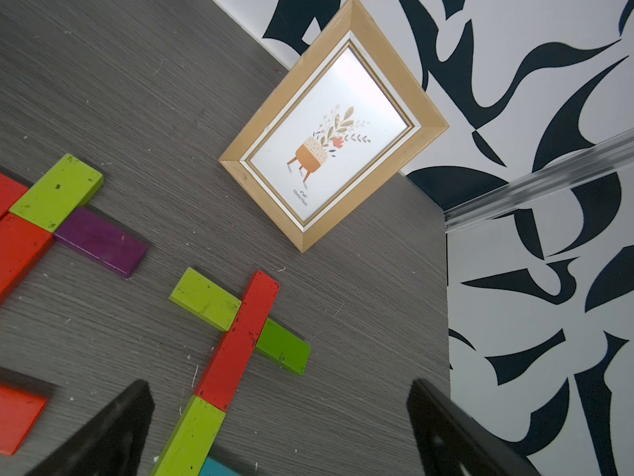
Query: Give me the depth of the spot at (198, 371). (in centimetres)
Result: 22.0 cm
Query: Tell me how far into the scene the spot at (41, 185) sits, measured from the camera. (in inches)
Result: 7.0 in
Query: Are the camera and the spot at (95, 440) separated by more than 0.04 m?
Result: yes
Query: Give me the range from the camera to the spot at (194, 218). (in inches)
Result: 10.3 in
